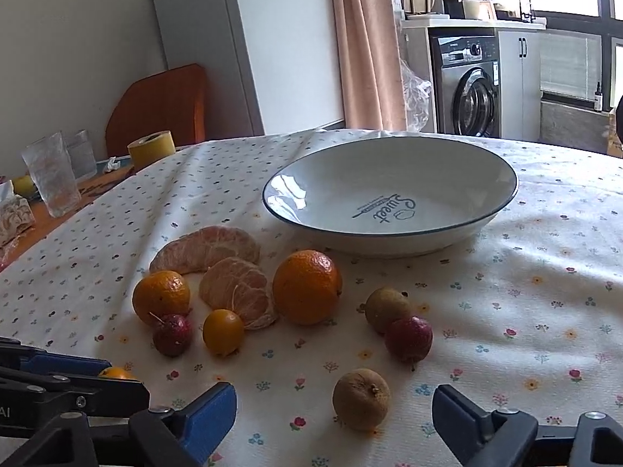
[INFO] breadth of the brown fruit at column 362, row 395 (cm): 2.5
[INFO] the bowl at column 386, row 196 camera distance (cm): 36.0
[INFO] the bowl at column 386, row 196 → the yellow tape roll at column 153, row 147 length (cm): 44.7
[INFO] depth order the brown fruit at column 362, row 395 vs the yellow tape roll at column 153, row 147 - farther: yellow tape roll
